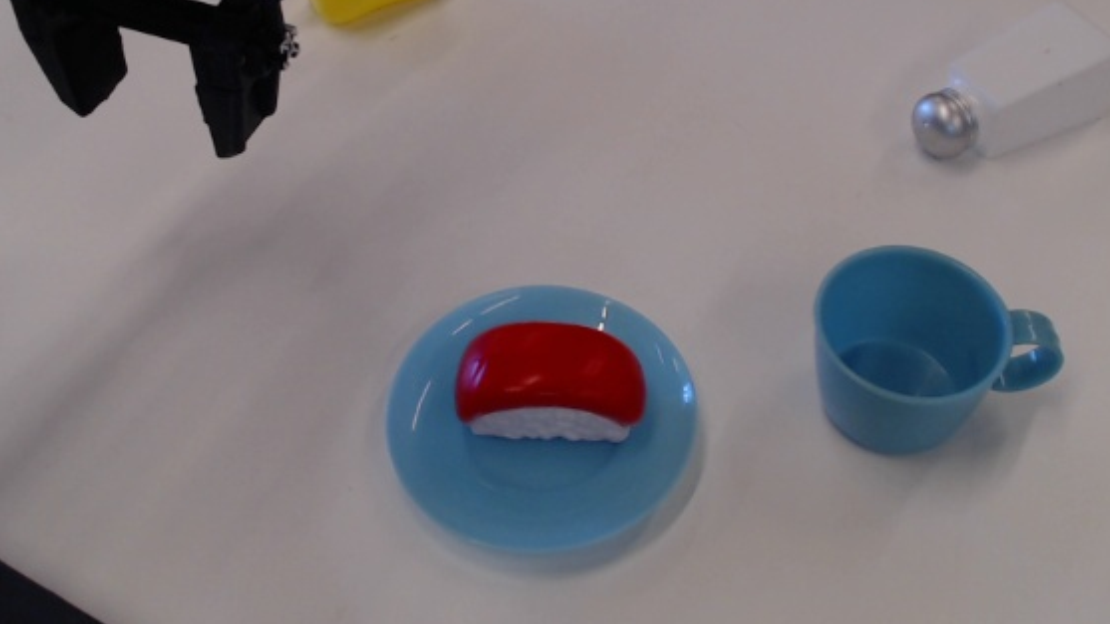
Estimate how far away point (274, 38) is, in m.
0.357
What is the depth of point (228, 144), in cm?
38.3
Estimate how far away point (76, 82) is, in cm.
39.2
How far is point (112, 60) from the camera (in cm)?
40.8
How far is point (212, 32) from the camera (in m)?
0.353
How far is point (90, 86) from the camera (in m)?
0.400
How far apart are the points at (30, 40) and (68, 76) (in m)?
0.016
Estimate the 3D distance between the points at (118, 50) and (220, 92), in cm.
6.7
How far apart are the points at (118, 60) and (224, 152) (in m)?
0.057
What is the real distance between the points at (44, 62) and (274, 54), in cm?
8.4
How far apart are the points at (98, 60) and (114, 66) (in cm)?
1.0
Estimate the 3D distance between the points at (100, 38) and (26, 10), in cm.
3.1
